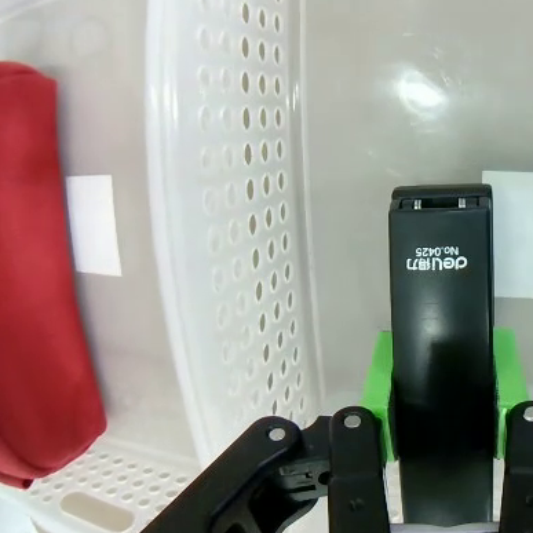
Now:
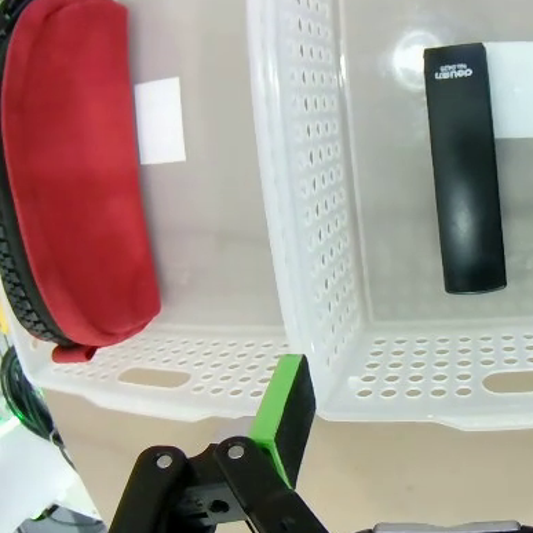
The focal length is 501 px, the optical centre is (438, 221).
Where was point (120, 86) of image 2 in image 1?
[43, 184]
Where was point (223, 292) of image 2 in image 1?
[171, 423]
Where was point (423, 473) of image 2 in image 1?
out of view
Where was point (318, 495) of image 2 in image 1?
out of view
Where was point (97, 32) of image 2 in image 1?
[14, 117]
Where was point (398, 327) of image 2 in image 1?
hidden
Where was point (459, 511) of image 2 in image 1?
out of view
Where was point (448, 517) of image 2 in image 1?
out of view
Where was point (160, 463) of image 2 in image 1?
on the gripper
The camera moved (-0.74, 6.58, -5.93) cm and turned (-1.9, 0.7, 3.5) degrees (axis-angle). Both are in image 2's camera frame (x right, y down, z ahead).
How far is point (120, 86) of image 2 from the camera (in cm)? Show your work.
Match in image 1: (43, 184)
Lens distortion: too large to triangulate
Depth by eye ≈ 24.8 cm
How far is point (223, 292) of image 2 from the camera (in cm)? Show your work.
Match in image 1: (171, 423)
Lens distortion: too large to triangulate
Depth by eye ≈ 28.9 cm
